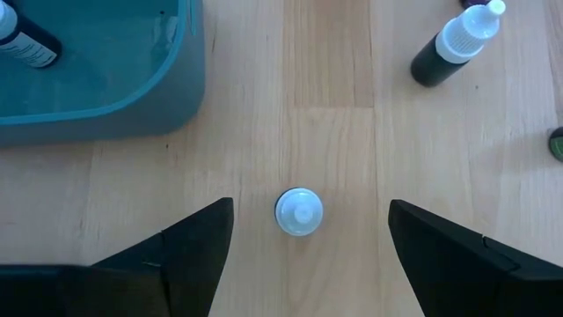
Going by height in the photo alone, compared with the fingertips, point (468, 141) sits higher.
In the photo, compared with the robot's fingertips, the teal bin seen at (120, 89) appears higher.
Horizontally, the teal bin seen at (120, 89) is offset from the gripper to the left.
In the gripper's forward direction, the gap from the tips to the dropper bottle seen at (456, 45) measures 2.7 cm.
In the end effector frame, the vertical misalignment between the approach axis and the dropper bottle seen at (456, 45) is 6.0 cm up.
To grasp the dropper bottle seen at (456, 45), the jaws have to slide right.
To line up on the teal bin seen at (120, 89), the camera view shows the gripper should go up.
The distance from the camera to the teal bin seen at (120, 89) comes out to 14.3 cm.
